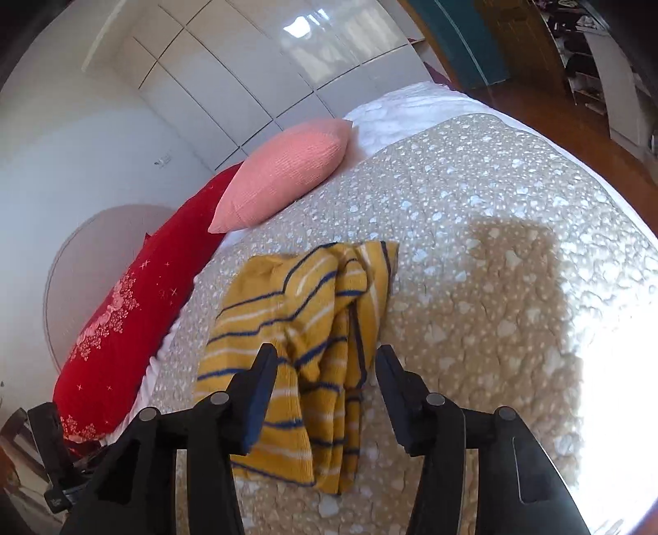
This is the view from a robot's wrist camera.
From where the picture was taken, the spot at <248, 387> is about 3 in away.
Ranking the spot at <490, 326> and the spot at <242, 399> by depth, the farther comes out as the spot at <490, 326>.
The spot at <211, 212> lies at a distance from the spot at <490, 326> of about 37 in.
The distance between the camera and the spot at <531, 292> comes out to 6 in.
The distance between the camera and the spot at <142, 145> comes out to 59 in.
From the viewpoint of this photo, the spot at <211, 212> is 34 in away.
The spot at <311, 218> has a depth from the camera of 18 in.
